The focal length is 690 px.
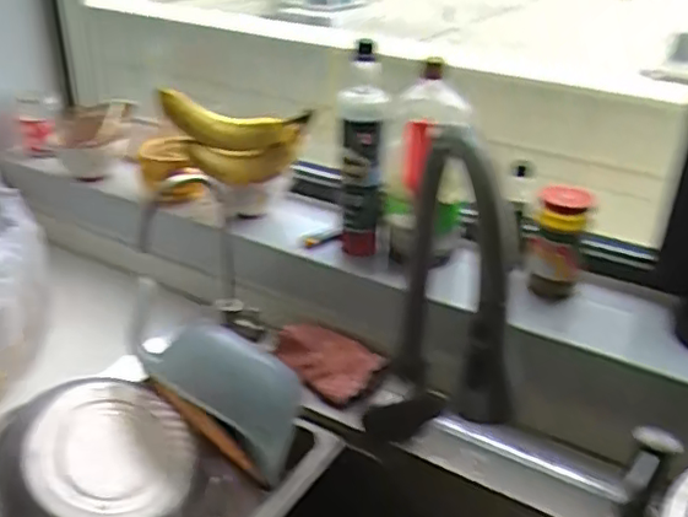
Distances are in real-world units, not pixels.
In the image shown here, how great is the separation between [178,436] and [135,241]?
1.365ft

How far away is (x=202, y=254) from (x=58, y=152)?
308 mm

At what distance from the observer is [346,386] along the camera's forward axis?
846 millimetres

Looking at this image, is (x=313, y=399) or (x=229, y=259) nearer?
(x=313, y=399)

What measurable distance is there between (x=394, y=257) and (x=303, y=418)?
24.7 centimetres

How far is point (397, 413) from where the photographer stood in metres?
0.694

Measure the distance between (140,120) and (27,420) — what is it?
54.9cm

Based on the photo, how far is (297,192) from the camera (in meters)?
1.025

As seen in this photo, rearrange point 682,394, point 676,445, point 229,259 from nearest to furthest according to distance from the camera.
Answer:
point 676,445 → point 682,394 → point 229,259

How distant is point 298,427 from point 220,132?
1.284 ft

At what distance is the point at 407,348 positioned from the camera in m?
0.773

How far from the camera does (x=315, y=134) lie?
1.036 m

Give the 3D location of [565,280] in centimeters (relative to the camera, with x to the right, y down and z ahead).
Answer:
(27.1, 2.7, 83.6)

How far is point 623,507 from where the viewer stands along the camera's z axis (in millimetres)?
708

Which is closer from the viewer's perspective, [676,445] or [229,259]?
[676,445]

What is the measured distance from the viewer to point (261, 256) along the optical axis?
95.6 cm

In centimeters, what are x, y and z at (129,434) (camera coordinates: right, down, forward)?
(-22.1, 18.1, 71.6)

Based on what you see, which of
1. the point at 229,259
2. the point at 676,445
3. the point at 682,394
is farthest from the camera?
the point at 229,259

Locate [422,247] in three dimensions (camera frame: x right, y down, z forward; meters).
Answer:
(0.083, -0.012, 0.728)

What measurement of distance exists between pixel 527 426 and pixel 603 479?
3.70 inches

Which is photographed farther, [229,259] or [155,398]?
[229,259]

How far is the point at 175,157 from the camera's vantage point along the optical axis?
101.1cm

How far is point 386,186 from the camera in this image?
918 millimetres
